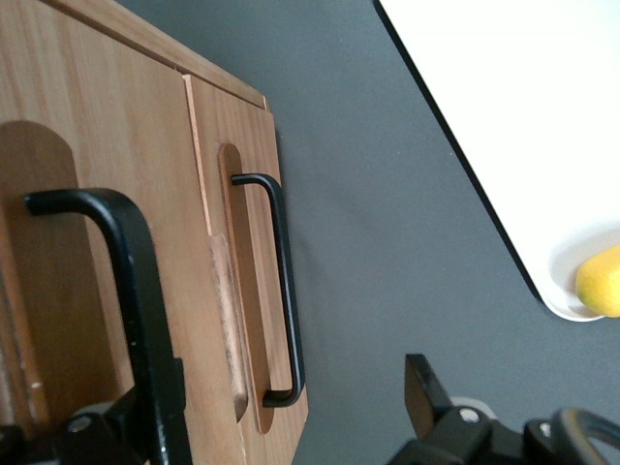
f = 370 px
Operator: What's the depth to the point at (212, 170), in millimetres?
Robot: Maybe 226 mm.
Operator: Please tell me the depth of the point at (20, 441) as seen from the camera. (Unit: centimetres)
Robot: Depth: 9.2 cm.
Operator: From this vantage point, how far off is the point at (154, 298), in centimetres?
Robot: I'd say 11.1 cm.
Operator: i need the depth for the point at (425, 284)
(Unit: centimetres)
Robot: I'd say 36.9 cm.
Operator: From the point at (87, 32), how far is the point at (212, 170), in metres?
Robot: About 0.095 m apart.
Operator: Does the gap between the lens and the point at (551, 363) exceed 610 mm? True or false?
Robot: false
